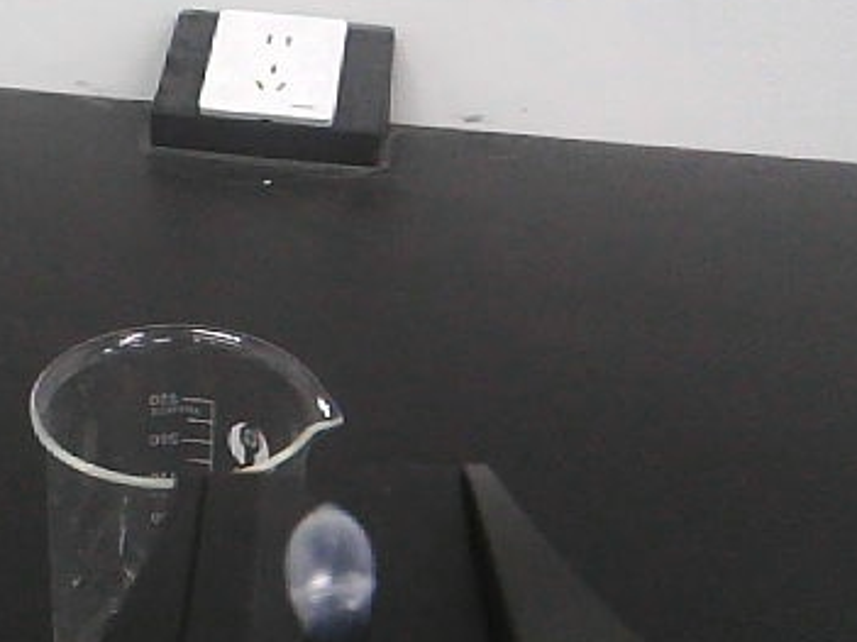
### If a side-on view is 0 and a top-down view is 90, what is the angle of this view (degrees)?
28°

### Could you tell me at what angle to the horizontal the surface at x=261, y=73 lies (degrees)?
33°

